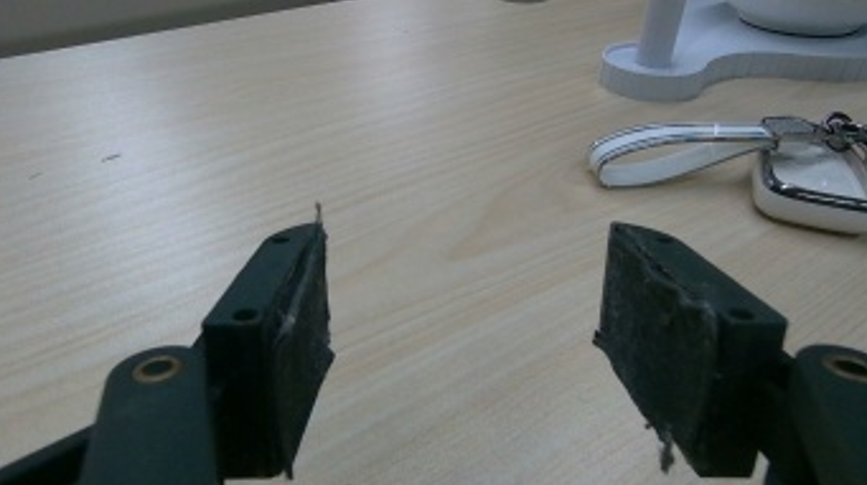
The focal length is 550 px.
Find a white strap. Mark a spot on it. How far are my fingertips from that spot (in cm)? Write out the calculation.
Where the fingertips would meet: pixel (469, 260), depth ~ 11.4 cm
White strap: pixel (730, 140), depth ~ 22.5 cm
Forward = object depth - fingertip depth = 22.5 - 11.4 = 11.1 cm
Right of the fingertips ~ 11.7 cm
Down from the fingertips ~ -4.2 cm
Distance = sqrt(forward**2 + right**2 + down**2) = sqrt(11.1**2 + 11.7**2 + (-4.2)**2) = 16.7 cm
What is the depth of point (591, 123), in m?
0.289
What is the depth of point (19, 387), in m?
0.155
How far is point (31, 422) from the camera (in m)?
0.146
